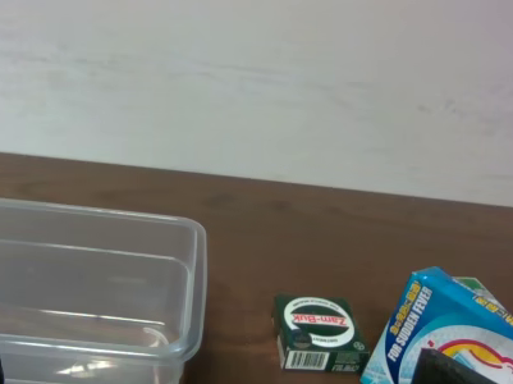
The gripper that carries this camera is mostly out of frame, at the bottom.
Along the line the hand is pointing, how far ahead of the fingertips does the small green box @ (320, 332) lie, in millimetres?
Approximately 187 mm.

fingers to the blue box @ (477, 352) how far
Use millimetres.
Approximately 215 mm.

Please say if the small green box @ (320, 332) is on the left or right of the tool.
Right.

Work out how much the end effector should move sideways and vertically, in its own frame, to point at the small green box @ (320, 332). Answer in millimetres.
87 mm right, then 135 mm down.

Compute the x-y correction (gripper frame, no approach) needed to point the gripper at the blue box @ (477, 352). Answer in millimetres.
156 mm right, then 93 mm down.

